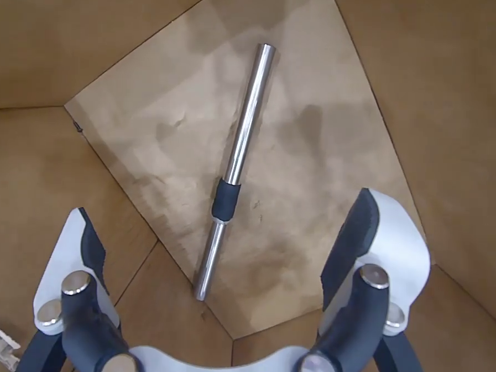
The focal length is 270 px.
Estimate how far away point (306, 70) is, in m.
0.198
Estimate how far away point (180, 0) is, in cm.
17.1
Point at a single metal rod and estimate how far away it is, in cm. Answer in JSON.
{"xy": [239, 153], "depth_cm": 21.3}
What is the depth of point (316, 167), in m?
0.221
